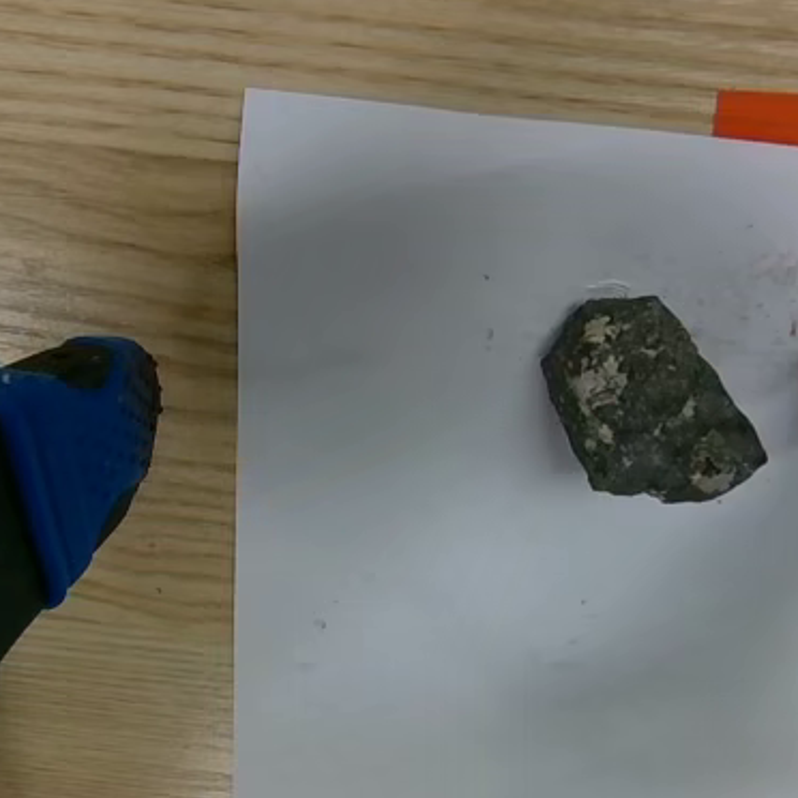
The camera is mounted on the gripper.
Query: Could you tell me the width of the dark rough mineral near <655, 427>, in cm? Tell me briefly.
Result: Looks like 2.1 cm.
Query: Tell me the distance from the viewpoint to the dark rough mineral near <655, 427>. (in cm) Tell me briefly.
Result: About 10.4 cm.
